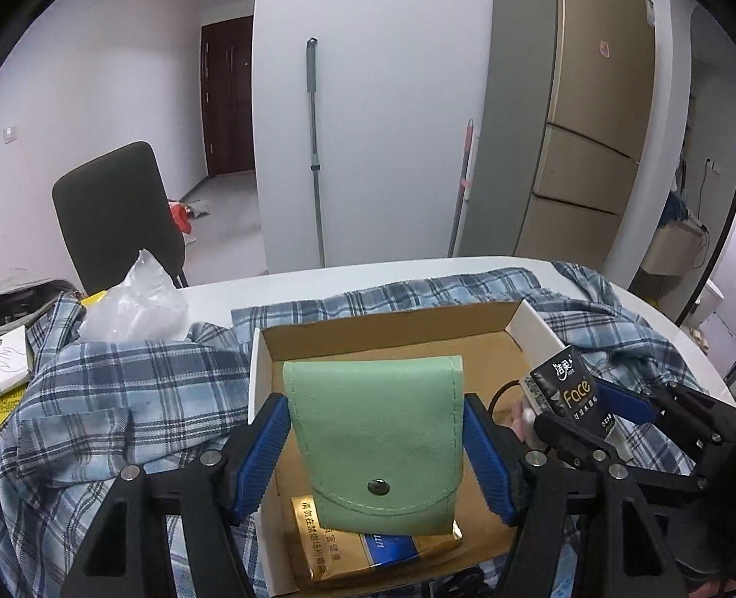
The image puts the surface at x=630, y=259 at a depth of one hundred fourteen centimetres.
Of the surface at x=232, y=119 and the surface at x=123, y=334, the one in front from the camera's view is the surface at x=123, y=334.
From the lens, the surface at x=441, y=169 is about one hundred twenty-three centimetres away.
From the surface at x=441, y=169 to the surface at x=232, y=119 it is three hundred twelve centimetres.
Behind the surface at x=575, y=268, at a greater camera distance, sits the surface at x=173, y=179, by two hundred five centimetres.
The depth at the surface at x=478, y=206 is one hundred twenty-five centimetres.
